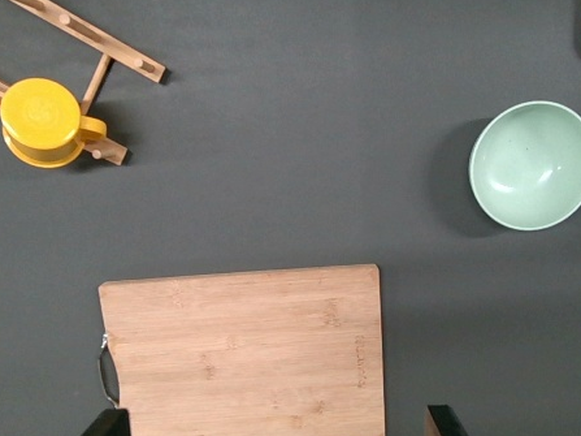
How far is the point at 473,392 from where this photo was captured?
2.021ft

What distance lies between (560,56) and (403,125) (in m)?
0.187

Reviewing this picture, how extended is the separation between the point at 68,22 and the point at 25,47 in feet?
0.512

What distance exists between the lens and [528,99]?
0.560m

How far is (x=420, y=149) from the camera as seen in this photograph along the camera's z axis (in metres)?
0.572

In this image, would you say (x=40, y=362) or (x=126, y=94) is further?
(x=40, y=362)

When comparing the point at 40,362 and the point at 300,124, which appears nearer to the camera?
the point at 300,124

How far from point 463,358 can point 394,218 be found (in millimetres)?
200

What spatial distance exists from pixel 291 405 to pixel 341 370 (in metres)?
0.077

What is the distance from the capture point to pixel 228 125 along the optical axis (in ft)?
1.887

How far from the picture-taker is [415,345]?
0.608 metres

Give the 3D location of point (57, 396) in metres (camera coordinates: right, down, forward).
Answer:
(-0.295, 0.226, 0.634)

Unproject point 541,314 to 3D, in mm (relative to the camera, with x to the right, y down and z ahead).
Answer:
(308, 118, 597)

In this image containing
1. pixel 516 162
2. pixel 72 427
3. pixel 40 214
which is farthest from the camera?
pixel 72 427

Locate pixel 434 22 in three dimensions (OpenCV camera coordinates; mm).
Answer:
(157, -211, 551)

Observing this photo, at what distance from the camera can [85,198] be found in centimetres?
59.3

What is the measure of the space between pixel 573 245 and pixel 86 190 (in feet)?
1.890

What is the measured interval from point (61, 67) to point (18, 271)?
0.799 feet

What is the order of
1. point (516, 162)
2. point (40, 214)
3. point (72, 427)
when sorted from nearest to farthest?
point (516, 162) → point (40, 214) → point (72, 427)

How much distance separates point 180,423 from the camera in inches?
24.53

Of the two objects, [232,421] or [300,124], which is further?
[232,421]

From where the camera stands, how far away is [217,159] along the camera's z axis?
1.907 feet

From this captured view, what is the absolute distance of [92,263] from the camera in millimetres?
605
